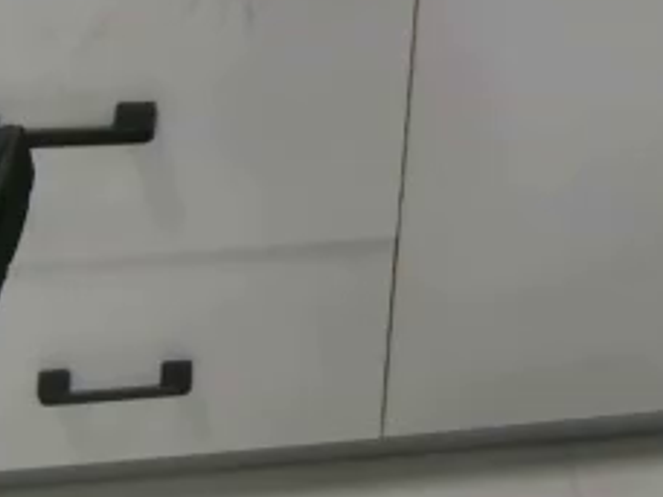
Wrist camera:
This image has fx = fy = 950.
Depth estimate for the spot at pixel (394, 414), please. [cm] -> 69.9
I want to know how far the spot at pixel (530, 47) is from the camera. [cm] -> 50.4
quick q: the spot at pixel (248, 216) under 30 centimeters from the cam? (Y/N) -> N.
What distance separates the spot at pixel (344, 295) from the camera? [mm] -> 609
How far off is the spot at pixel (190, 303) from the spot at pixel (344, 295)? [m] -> 0.097
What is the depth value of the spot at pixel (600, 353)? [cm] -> 68.5
